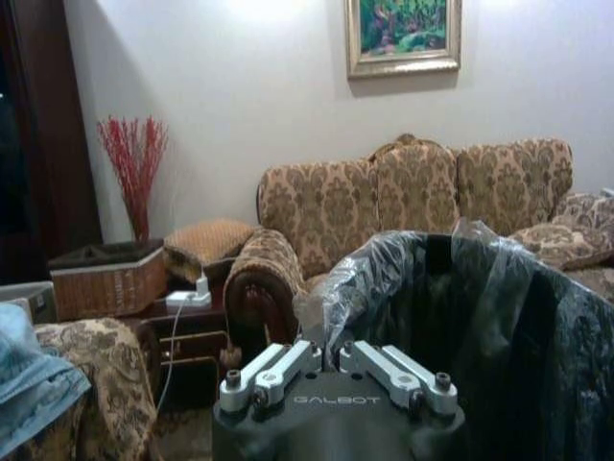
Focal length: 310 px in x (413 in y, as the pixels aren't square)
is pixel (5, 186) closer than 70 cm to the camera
no
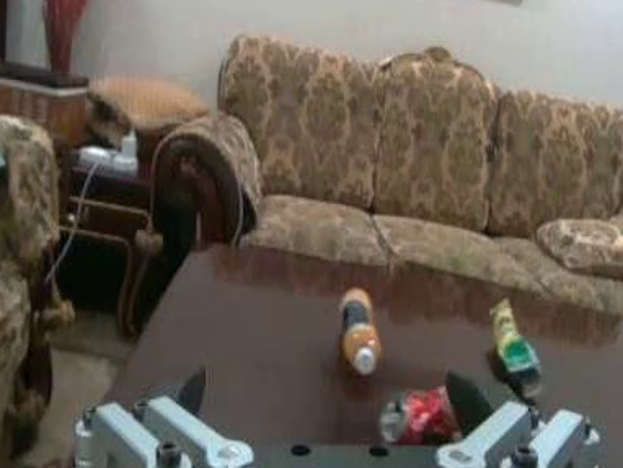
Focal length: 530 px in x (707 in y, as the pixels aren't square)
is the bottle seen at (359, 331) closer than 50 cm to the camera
no
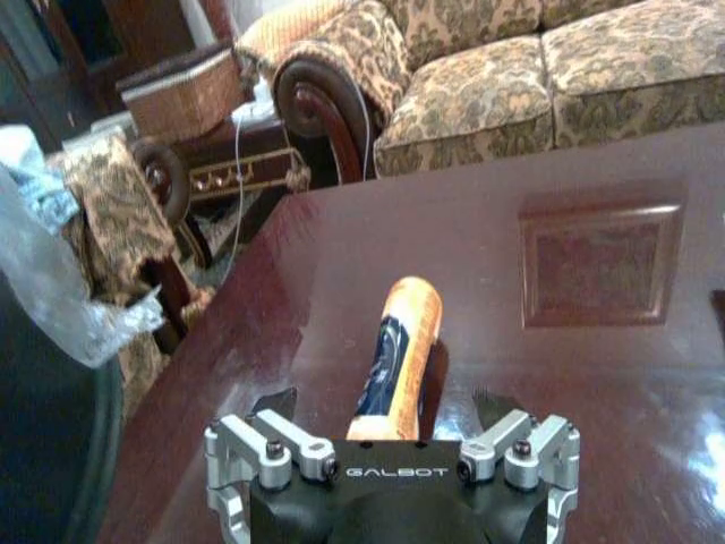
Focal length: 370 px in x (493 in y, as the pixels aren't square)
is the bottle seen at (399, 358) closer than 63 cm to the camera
yes
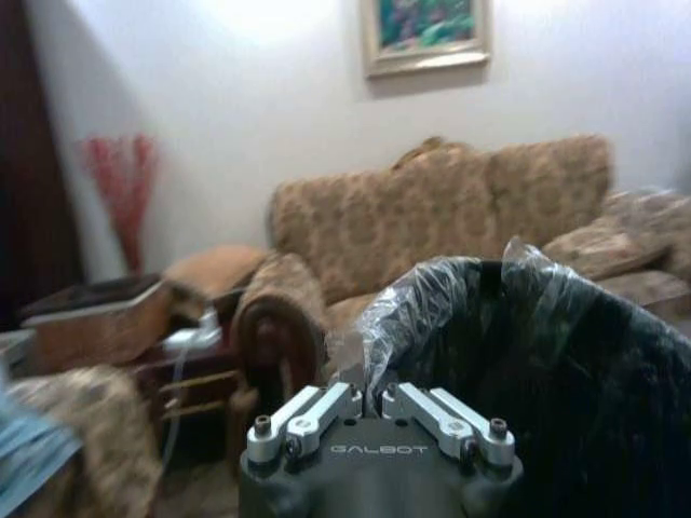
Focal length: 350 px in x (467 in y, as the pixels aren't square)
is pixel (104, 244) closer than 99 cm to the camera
no
